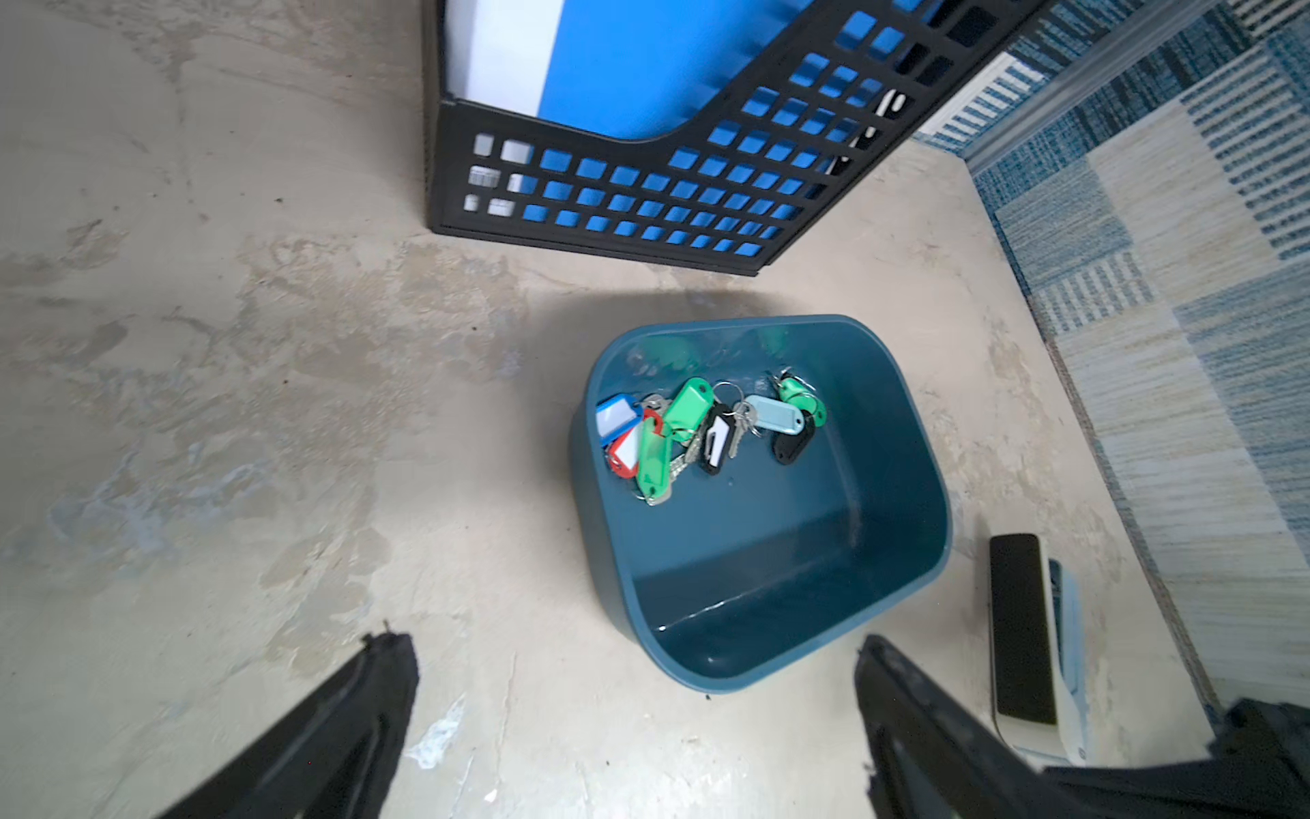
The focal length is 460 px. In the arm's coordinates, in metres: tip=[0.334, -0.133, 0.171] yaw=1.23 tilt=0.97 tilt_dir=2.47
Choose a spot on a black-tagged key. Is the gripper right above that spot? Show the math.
Black-tagged key: pixel (720, 422)
Where the gripper would land: (498, 634)
Offset right in the picture: about 0.131 m
Offset up in the picture: about 0.120 m
Picture right, in the arm's axes = (cos(yaw), sin(yaw)) = (cos(1.23), sin(1.23)) = (0.334, 0.942)
Picture up, in the arm's axes = (-sin(yaw), cos(yaw)) = (-0.942, 0.334)
Move = offset right * picture right + offset up * picture up = 0.131 * (0.334, 0.942) + 0.120 * (-0.942, 0.334) = (-0.069, 0.163) m
New position = tip + move = (0.334, -0.133) + (-0.069, 0.163) = (0.265, 0.030) m
Distance to move = sqrt((-0.069)^2 + 0.163^2) = 0.177 m
Lined up (within 0.02 m)? 0.177 >= 0.02, so no
